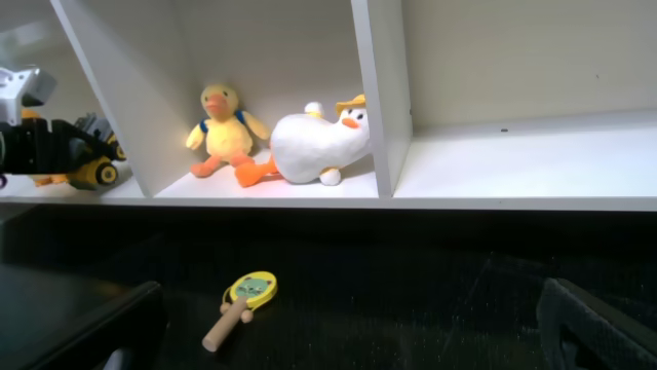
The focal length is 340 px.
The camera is 0.24 m above the work surface.
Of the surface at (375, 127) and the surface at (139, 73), the surface at (139, 73) is higher.
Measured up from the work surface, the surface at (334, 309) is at 0.00 m.
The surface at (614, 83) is 0.12 m above the work surface.
